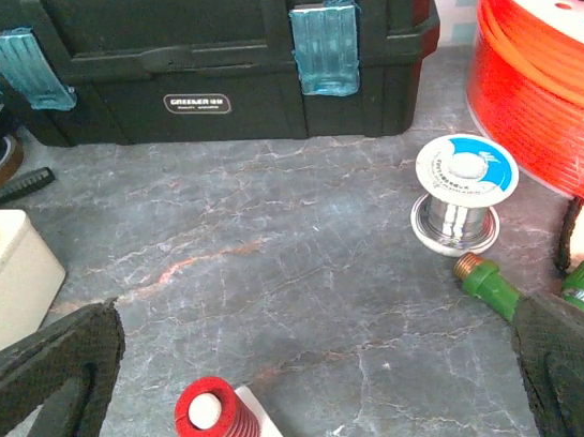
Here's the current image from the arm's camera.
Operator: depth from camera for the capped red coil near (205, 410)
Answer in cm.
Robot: 18.7
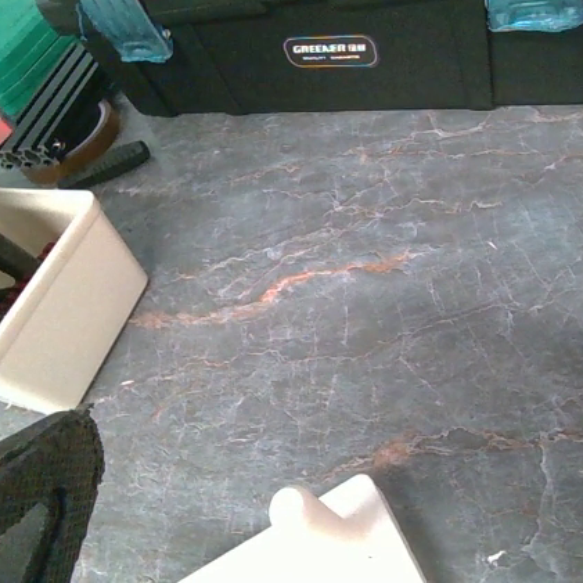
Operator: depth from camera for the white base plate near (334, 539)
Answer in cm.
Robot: 17.9
